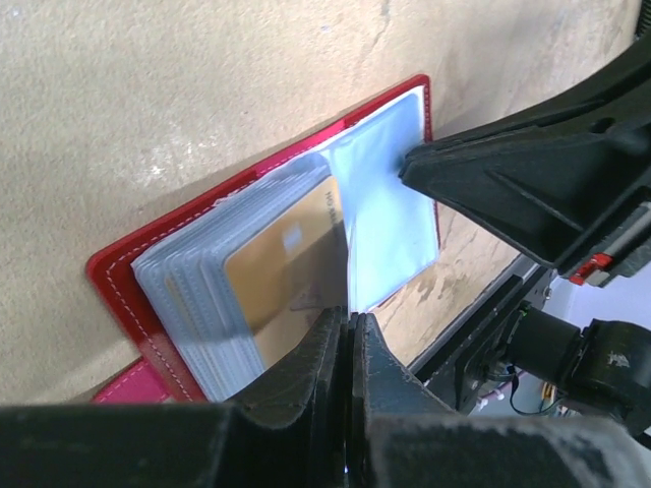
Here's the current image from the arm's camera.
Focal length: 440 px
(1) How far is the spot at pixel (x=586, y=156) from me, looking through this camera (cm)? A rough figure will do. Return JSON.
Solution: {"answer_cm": 17}
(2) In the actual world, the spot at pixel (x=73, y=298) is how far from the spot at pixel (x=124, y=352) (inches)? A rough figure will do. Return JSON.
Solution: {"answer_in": 1}
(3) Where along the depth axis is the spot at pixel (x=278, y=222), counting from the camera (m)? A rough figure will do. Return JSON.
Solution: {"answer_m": 0.14}
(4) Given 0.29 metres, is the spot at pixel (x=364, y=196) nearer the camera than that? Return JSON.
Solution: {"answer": true}
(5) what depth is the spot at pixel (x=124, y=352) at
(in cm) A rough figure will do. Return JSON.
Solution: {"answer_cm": 14}
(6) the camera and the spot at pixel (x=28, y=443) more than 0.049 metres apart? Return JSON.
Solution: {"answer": false}
